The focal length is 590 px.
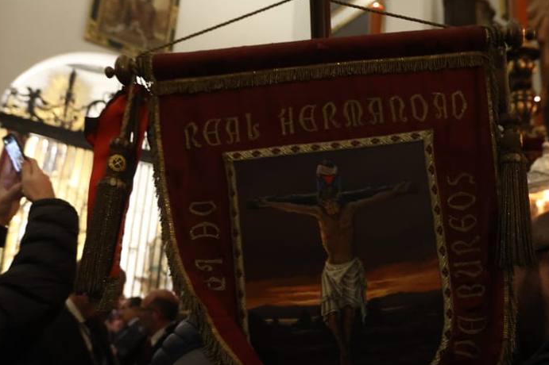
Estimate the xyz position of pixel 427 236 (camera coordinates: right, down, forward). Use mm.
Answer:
(288, 103, 1078)

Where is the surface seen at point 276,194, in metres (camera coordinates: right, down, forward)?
(0.01, 0.02, 1.10)

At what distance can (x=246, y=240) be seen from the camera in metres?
1.11

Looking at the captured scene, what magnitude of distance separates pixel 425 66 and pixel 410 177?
8.5 inches

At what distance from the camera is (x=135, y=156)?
1.25 metres

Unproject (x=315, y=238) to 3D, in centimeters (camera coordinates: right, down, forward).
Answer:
(8, 10, 109)

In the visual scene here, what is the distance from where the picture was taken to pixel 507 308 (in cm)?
108

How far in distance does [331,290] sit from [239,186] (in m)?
0.26

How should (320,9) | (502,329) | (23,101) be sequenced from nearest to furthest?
1. (502,329)
2. (320,9)
3. (23,101)

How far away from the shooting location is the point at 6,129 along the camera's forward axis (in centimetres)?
627

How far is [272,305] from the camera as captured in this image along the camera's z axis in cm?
109

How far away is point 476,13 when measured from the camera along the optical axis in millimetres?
5141

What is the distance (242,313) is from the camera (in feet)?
3.59

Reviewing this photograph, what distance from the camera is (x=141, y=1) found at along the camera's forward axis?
7.06m

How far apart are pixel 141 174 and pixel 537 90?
4.69 metres

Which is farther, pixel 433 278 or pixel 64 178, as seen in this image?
pixel 64 178

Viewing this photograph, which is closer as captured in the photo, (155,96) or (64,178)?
(155,96)

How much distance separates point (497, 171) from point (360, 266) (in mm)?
330

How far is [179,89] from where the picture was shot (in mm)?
1162

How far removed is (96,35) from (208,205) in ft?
19.9

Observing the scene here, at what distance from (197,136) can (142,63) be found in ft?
0.59

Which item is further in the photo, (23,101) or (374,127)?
(23,101)

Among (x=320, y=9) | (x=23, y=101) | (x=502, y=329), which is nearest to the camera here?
(x=502, y=329)
